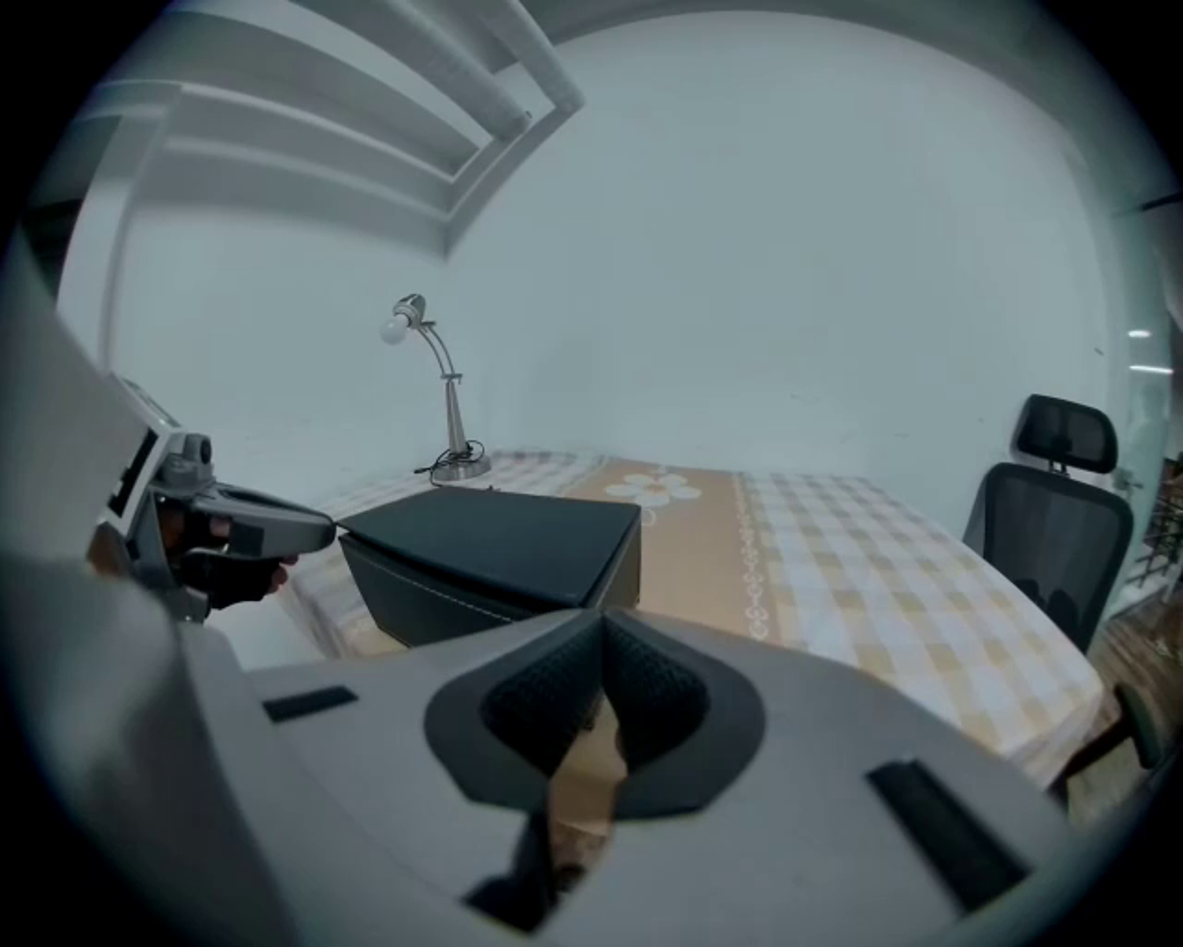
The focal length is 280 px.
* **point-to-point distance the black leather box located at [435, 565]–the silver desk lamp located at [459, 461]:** 58.9 centimetres
